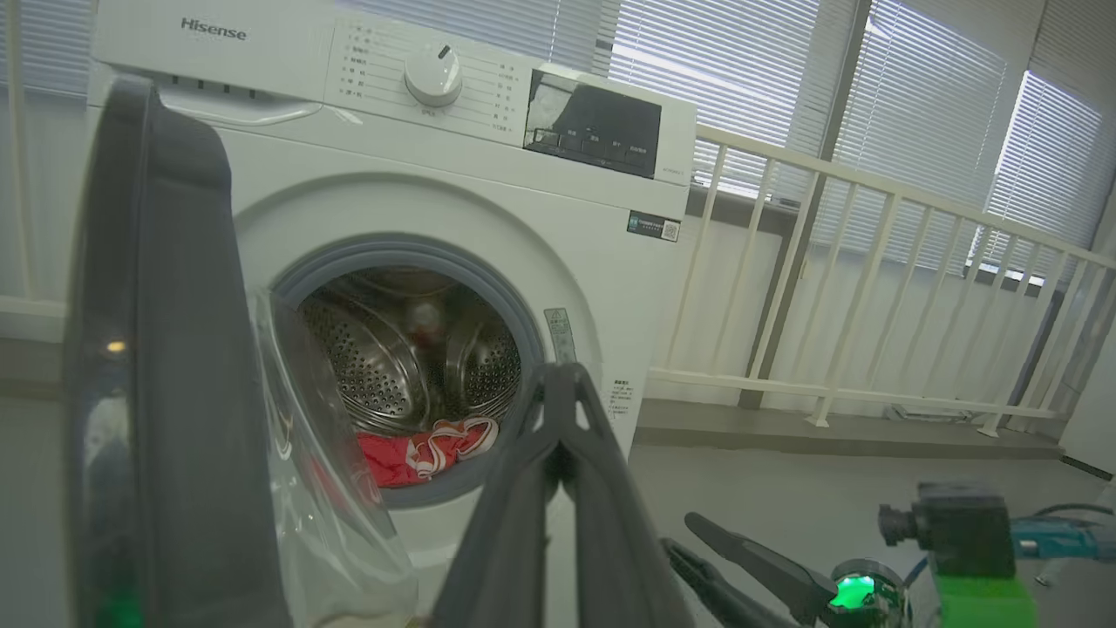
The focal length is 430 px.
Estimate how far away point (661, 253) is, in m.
0.509
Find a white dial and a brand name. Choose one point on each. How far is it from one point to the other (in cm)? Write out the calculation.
White dial: at (432, 77), depth ≈ 39.6 cm
Brand name: at (214, 30), depth ≈ 35.3 cm
Offset in the image plane ≈ 18.8 cm
Depth offset = 39.6 − 35.3 = 4.3 cm
Straight-line distance = √(offset in the image plane² + depth offset²) = √(18.8² + 4.3²) = 19.3 cm
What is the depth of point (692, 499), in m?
1.272
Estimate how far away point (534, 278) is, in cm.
50.0
